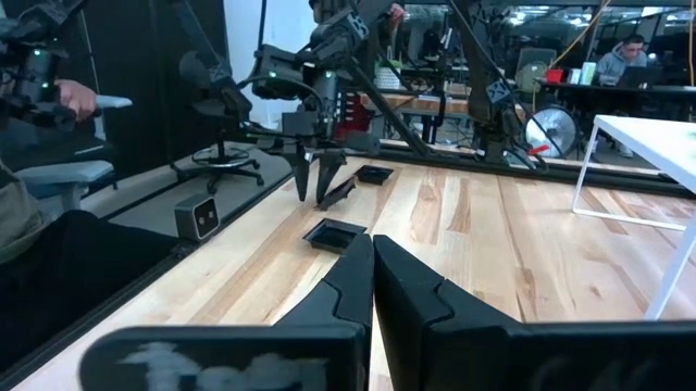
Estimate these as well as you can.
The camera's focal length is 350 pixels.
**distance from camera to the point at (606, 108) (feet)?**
~11.6 feet

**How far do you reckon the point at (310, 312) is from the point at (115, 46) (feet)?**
~11.0 feet

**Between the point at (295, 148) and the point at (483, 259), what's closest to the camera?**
The point at (483, 259)

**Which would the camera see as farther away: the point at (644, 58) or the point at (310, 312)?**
The point at (644, 58)

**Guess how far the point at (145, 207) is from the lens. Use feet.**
~9.0 feet

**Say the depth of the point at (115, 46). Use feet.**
~8.8 feet

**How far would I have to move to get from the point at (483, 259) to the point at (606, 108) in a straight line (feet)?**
~13.3 feet

